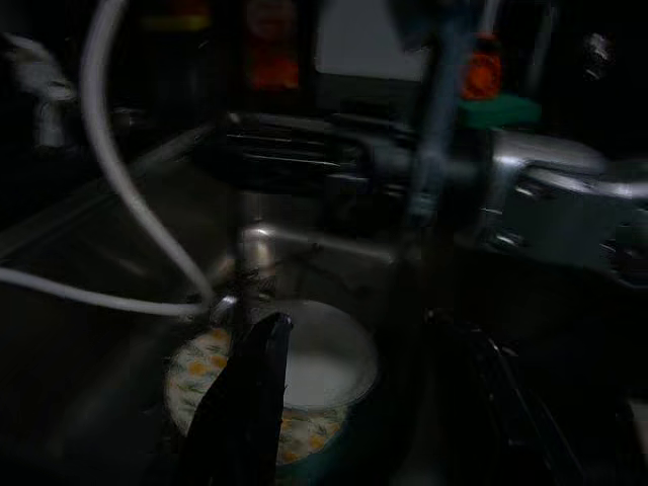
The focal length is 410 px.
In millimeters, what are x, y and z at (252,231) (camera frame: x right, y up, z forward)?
(-121, 15, 664)

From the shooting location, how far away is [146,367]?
1.519ft

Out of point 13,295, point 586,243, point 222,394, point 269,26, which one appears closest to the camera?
point 222,394

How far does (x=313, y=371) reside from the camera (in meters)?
0.441

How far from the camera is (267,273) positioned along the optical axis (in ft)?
2.002

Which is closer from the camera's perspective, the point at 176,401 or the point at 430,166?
the point at 430,166

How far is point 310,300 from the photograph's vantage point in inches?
22.49

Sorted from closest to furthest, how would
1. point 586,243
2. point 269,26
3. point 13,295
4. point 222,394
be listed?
point 222,394
point 586,243
point 13,295
point 269,26

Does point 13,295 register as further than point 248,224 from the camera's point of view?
No

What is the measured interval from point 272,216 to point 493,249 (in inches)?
20.09

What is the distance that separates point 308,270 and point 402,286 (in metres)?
0.141

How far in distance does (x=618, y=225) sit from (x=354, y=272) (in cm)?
46.5

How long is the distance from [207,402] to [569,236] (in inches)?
5.89

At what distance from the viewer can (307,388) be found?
0.419 meters

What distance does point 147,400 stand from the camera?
429 millimetres

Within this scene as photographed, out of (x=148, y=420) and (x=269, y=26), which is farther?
(x=269, y=26)

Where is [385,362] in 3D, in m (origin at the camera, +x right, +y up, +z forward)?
(0.068, -0.145, 0.485)

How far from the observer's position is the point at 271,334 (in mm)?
90

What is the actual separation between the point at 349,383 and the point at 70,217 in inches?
12.38

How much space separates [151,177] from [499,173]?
0.410 meters

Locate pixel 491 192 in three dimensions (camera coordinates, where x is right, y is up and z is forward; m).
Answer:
(0.070, 0.020, 0.174)

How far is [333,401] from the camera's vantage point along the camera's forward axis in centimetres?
40.0

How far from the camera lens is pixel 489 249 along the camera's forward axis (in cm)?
17.9
